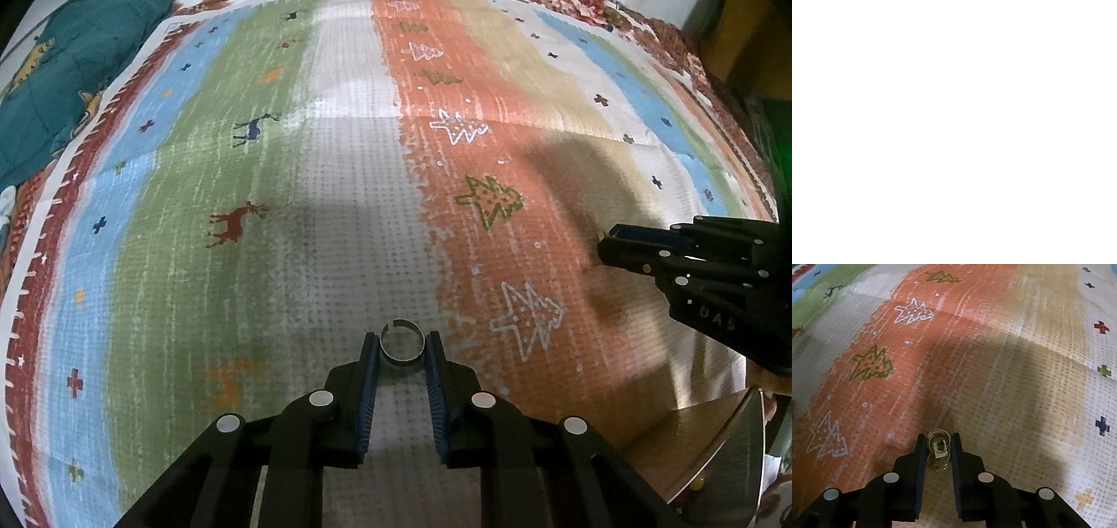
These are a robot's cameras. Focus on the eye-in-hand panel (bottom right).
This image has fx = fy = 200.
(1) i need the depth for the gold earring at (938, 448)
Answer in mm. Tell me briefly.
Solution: Somewhere near 118 mm.
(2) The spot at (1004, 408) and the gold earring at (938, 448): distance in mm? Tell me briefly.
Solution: That's roughly 52 mm.
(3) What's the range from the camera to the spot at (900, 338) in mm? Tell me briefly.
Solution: 159 mm, roughly.
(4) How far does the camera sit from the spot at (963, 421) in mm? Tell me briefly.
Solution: Estimated at 128 mm.
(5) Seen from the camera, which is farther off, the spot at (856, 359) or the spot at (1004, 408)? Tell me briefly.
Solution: The spot at (856, 359) sits farther back.
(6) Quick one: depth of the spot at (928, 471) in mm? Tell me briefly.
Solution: Looks like 115 mm.
